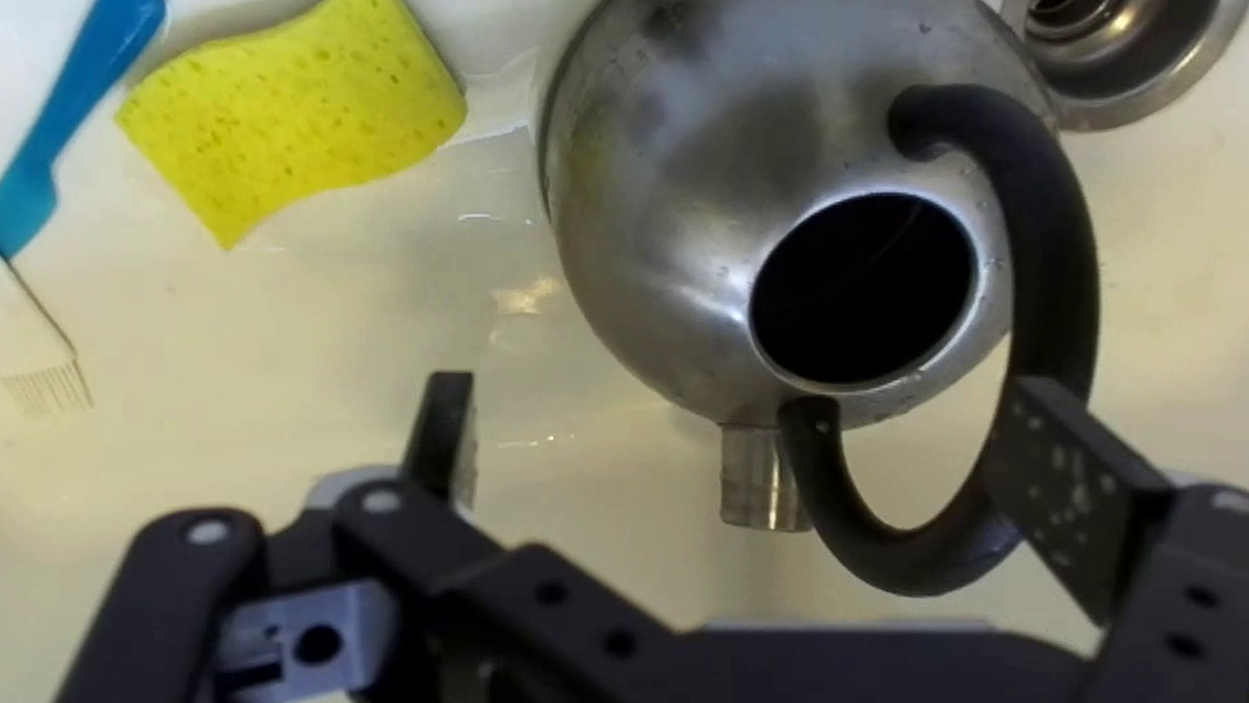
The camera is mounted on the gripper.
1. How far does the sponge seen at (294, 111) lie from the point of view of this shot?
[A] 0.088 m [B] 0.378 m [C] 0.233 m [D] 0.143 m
B
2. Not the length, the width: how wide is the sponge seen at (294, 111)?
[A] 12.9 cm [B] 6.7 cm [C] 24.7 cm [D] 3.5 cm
B
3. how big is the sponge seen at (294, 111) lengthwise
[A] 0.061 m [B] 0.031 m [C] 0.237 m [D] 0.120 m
D
